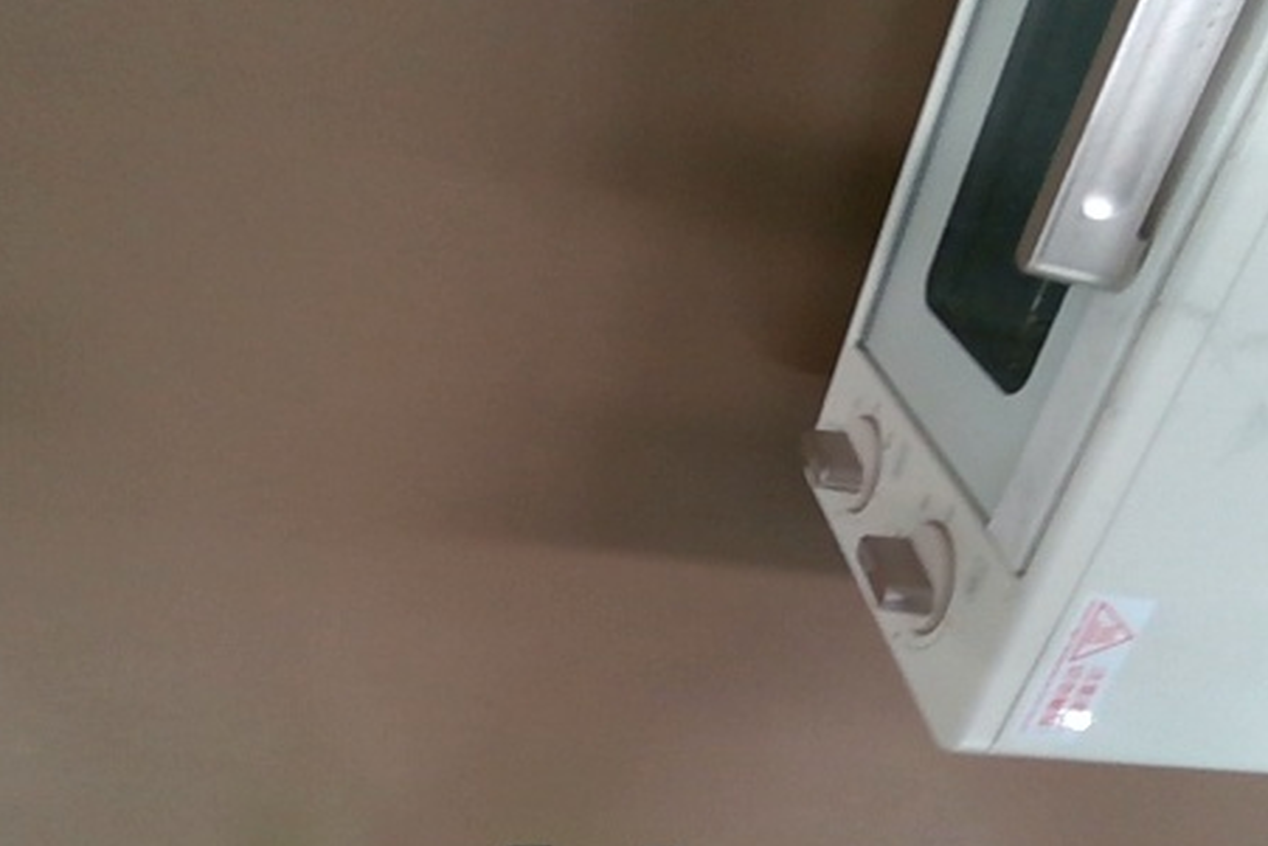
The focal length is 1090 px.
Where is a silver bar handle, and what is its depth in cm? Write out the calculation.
Location: (1176, 15)
Opposite edges: (1106, 31), (1209, 75)
Size in the image = √((1209 − 1106)² + (75 − 31)²) = 112 px
True size ≈ 2.5 cm
Distance from the camera = focal length × true size ÷ size in the image = 1090 × 2.5 ÷ 112 = 24.3 cm
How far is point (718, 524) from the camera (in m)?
0.513
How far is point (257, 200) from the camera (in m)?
0.398
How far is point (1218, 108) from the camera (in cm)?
23.6
